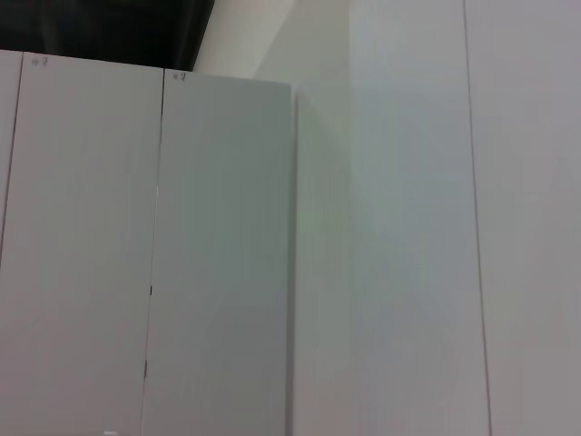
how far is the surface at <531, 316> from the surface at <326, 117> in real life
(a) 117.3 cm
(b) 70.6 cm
b
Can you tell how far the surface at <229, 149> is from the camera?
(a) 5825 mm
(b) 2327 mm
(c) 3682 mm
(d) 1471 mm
d
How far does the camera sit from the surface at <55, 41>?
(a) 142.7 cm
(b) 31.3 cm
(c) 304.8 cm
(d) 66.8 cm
c
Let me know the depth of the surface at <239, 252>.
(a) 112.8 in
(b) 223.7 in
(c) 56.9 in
c
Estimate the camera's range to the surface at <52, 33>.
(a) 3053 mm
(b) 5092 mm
a
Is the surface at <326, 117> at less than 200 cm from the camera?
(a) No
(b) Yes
b
